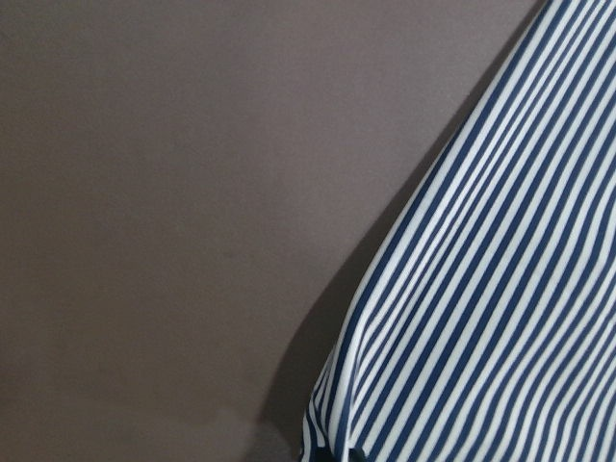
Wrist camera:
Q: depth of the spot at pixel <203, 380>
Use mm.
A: 162 mm.
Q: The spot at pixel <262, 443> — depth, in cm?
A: 16.4 cm.
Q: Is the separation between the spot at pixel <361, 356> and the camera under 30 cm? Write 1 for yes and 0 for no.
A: 1
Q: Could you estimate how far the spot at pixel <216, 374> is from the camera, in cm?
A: 16.3 cm.
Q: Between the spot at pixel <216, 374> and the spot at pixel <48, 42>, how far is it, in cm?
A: 13.3 cm.
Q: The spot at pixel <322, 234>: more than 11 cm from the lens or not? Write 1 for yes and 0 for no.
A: 1
